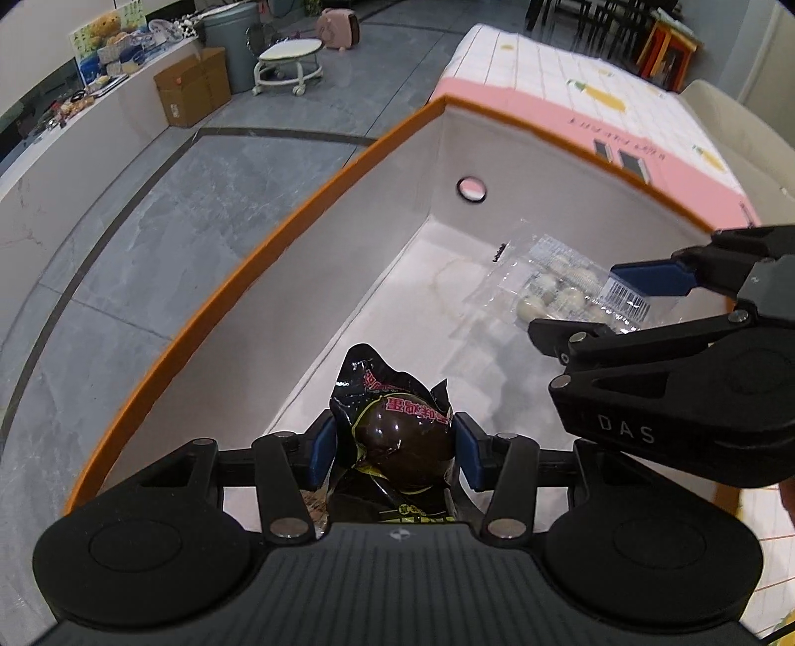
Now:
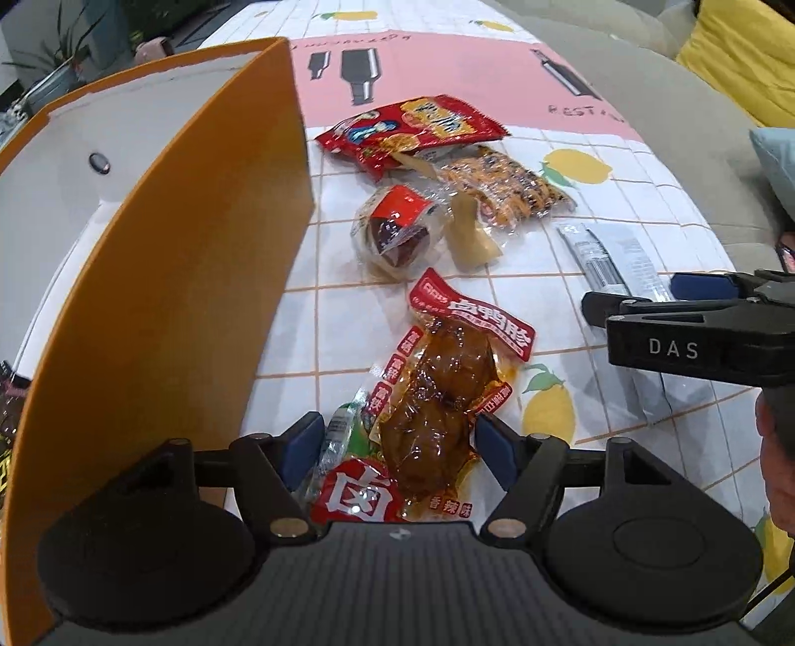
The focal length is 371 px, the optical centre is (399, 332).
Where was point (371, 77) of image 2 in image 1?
hidden
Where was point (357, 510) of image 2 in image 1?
hidden
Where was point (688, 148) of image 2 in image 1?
out of view
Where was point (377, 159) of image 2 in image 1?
hidden
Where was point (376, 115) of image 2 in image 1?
hidden
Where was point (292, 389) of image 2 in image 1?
hidden
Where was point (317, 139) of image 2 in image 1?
hidden
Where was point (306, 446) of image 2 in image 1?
on the gripper
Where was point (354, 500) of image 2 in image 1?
hidden
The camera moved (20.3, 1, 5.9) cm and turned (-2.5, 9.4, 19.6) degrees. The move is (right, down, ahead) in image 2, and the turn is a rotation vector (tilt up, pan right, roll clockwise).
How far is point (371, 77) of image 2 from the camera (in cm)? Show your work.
In image 1: hidden, so can't triangulate
Estimated depth ≈ 32.1 cm
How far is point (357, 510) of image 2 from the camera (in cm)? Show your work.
In image 1: hidden, so can't triangulate
Estimated depth ≈ 12.3 cm
